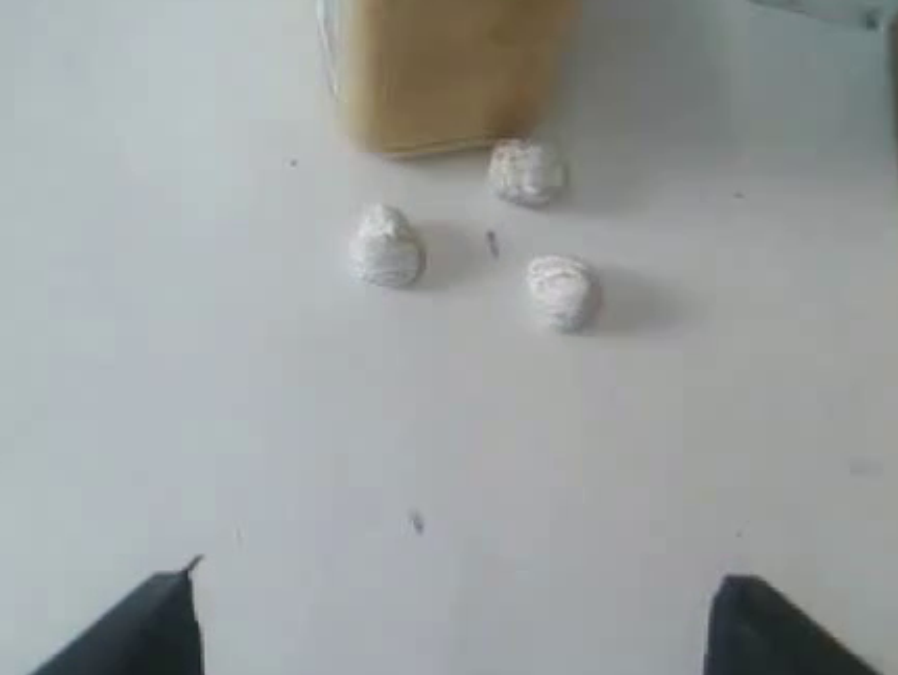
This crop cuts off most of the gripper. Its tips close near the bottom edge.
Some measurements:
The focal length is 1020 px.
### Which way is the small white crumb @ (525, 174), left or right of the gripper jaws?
right

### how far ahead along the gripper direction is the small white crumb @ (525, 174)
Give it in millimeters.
approximately 159 millimetres

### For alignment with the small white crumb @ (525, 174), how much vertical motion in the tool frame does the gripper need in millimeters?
up: 28 millimetres

